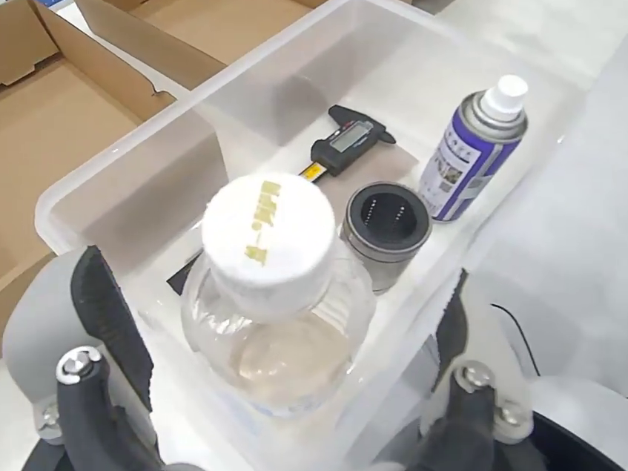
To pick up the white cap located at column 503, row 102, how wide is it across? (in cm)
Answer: 2.1 cm.
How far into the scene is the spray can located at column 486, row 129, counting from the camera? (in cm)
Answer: 21.0 cm.
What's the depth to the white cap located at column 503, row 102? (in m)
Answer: 0.200 m.
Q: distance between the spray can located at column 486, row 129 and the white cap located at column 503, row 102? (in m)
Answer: 0.016 m.
